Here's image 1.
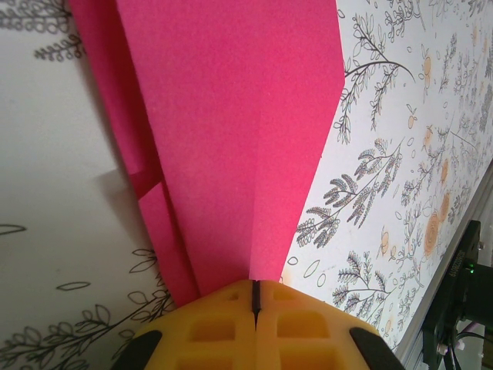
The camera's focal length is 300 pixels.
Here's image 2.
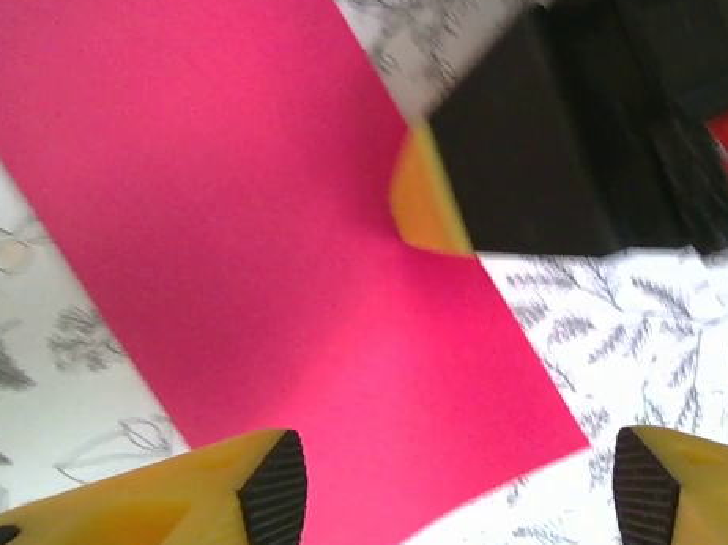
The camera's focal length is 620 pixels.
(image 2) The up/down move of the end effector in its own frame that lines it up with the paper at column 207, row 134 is 0.9 in up.
